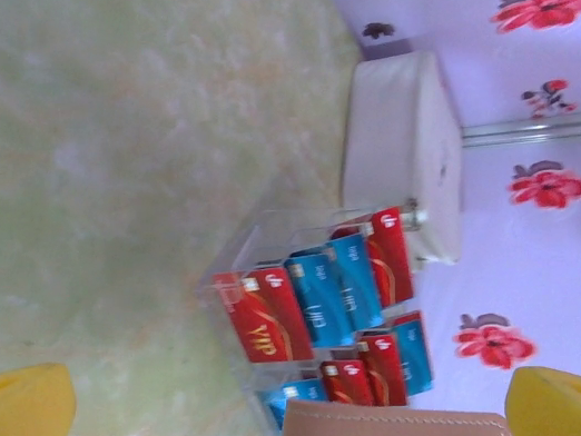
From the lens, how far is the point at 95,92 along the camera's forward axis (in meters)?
0.23

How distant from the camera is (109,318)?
0.23m

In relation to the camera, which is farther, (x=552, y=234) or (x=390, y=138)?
(x=552, y=234)

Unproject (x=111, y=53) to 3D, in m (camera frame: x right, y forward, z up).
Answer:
(-0.099, 0.240, 0.091)

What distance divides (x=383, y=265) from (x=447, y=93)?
46.7 cm

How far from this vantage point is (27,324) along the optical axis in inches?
7.70

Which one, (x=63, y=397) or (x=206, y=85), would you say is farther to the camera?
(x=206, y=85)

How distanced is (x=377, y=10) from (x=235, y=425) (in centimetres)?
49.1

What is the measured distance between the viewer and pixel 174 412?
10.76 inches

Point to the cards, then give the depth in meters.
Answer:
(317,301), 0.320 meters

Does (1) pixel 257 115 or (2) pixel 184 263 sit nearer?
(2) pixel 184 263

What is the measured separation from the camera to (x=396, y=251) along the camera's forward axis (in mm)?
332

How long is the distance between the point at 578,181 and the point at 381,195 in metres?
0.43

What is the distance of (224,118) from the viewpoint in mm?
325

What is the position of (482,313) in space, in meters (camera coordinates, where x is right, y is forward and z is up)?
(0.319, 0.725, -0.158)

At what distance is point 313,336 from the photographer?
334 millimetres

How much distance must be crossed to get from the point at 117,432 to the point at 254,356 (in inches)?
4.67

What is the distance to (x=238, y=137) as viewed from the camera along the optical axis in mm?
340
